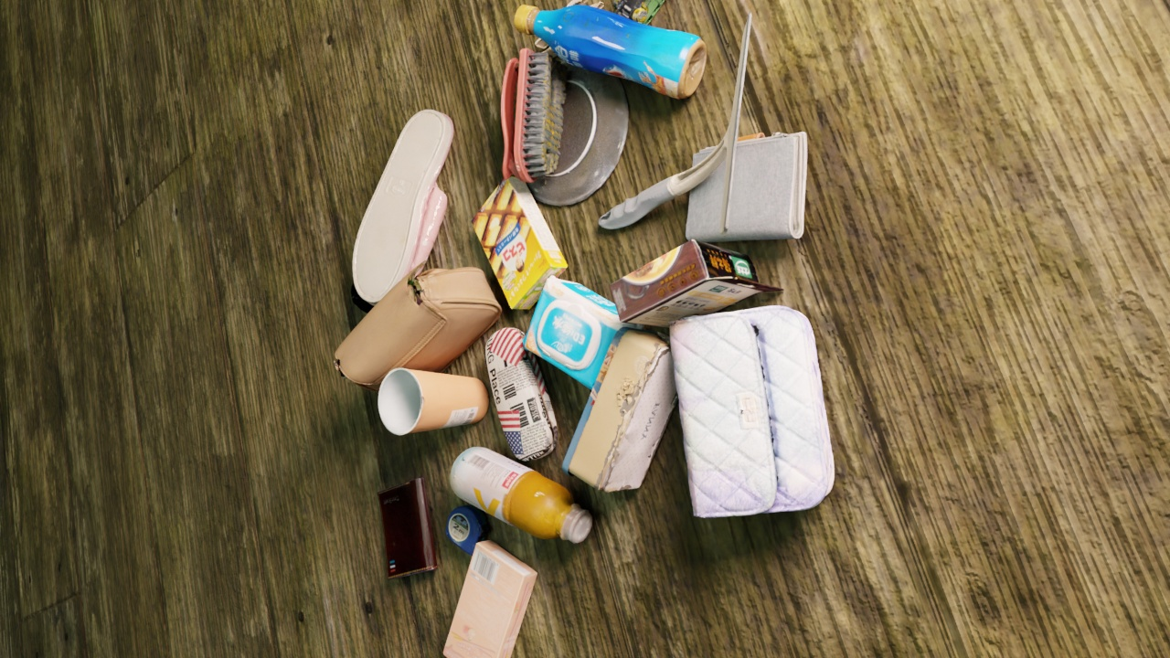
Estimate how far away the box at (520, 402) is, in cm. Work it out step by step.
Edge pixels: (500, 328), (540, 458)
Physical size ≈ 16.2 cm
Apparent size = √((540 − 500)² + (458 − 328)²) = 136 px
Focal length ≈ 840 px
Depth = focal length × physical size ÷ apparent size = 840 × 16.2 ÷ 136 = 100.1 cm
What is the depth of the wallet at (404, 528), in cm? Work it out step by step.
Edge pixels: (401, 485), (412, 574)
Physical size ≈ 12.1 cm
Apparent size = √((412 − 401)² + (574 − 485)²) = 90 px
Depth = focal length × physical size ÷ apparent size = 840 × 12.1 ÷ 90 = 112.9 cm
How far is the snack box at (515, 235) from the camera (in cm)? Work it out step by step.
Edge pixels: (491, 192), (541, 291)
Physical size ≈ 13.3 cm
Apparent size = √((541 − 491)² + (291 − 192)²) = 111 px
Depth = focal length × physical size ÷ apparent size = 840 × 13.3 ÷ 111 = 100.6 cm
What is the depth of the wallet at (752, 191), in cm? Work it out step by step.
Edge pixels: (688, 196), (806, 195)
Physical size ≈ 11.7 cm
Apparent size = √((806 − 688)² + (196 − 195)²) = 118 px
Depth = focal length × physical size ÷ apparent size = 840 × 11.7 ÷ 118 = 83.3 cm
